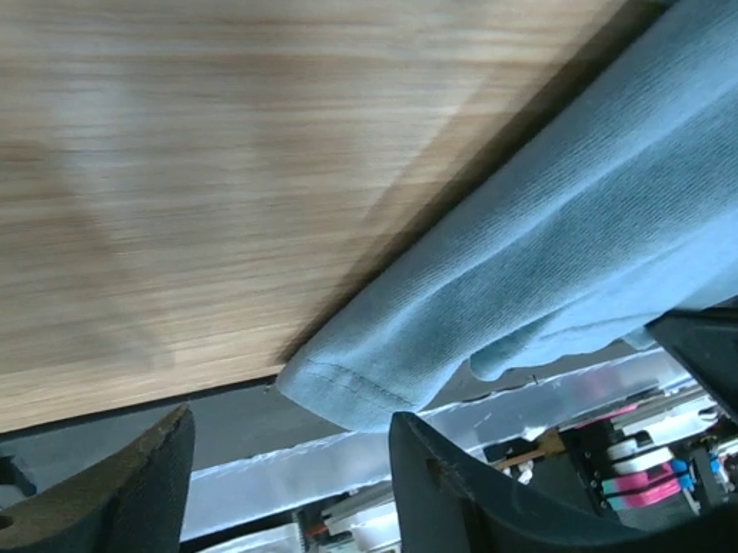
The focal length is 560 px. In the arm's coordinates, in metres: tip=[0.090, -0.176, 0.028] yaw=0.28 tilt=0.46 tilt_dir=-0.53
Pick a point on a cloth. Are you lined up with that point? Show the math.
Cloth: pixel (622, 217)
Where the gripper would land: (268, 335)
Gap right in the image ≈ 0.078 m
Gap up in the image ≈ 0.044 m
Image right, in the arm's axes = (cos(yaw), sin(yaw)) = (cos(0.28), sin(0.28)) = (0.961, 0.276)
Image up, in the arm's axes = (-sin(yaw), cos(yaw)) = (-0.276, 0.961)
Move = gap right * image right + gap up * image up = 0.078 * (0.961, 0.276) + 0.044 * (-0.276, 0.961) = (0.063, 0.064) m
Target = tip + move = (0.090, -0.176) + (0.063, 0.064) = (0.153, -0.112) m
Length of the move = sqrt(0.063^2 + 0.064^2) = 0.090 m
Lined up (within 0.02 m)? 0.090 >= 0.02, so no
